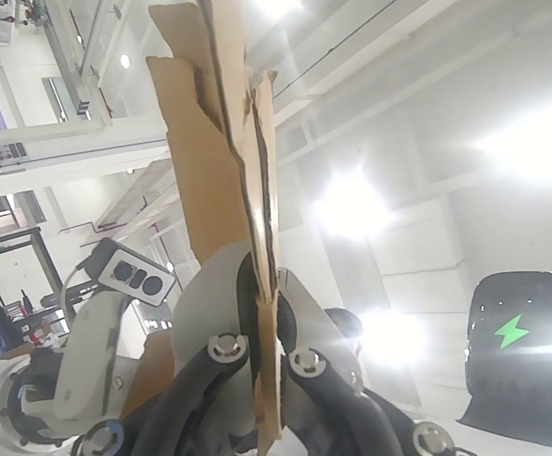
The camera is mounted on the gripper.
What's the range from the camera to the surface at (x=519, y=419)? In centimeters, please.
Close to 41.8cm.
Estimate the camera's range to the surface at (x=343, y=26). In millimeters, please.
4916mm or so.
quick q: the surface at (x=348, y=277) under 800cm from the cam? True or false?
true
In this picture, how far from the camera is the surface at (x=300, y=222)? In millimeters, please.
The depth is 6615mm.
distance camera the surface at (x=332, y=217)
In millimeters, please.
Its depth is about 6179mm.
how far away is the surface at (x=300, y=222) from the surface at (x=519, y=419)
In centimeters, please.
Approximately 621.0cm.
